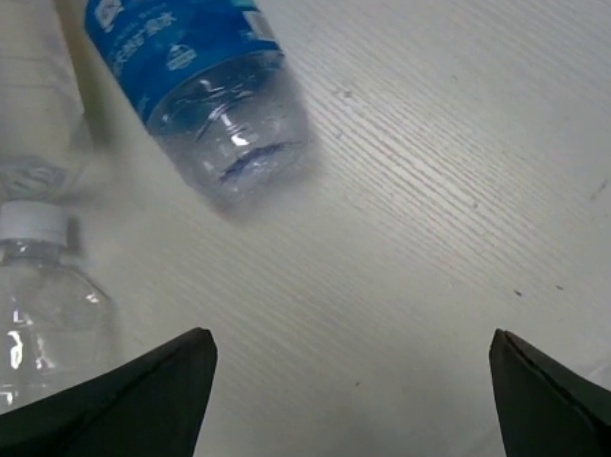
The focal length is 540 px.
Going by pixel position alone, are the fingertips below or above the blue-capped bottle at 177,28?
Below.
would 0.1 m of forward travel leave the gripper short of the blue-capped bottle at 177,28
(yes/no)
Yes.
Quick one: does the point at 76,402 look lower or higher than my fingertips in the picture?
Lower.
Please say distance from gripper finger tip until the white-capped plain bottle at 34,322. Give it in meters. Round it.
0.23 m.
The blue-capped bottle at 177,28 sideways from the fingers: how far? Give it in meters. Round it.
Left 0.08 m.
